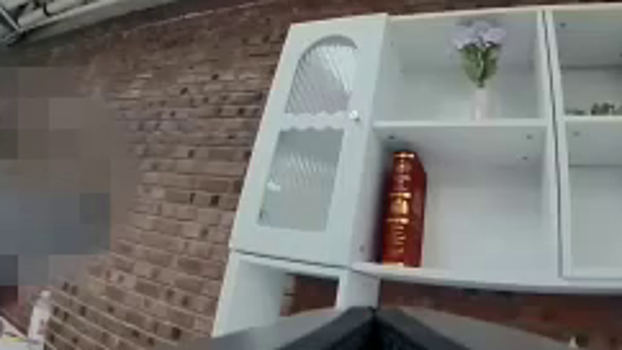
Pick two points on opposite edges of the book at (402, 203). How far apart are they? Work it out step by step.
Real span ≈ 25.6 cm
Edges: (399, 263), (405, 150)
Apparent span = √((405 - 399)² + (263 - 150)²) = 113 px
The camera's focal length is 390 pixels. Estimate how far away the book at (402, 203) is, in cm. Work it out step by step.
Depth = focal length × real span / apparent span = 390 × 25.6 / 113 = 88.4 cm
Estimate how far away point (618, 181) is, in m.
0.857
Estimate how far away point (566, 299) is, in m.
0.818
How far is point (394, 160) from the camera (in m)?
0.905
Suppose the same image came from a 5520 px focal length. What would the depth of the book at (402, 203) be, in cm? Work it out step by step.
Depth = focal length × real span / apparent span = 5520 × 25.6 / 113 = 1250.5 cm
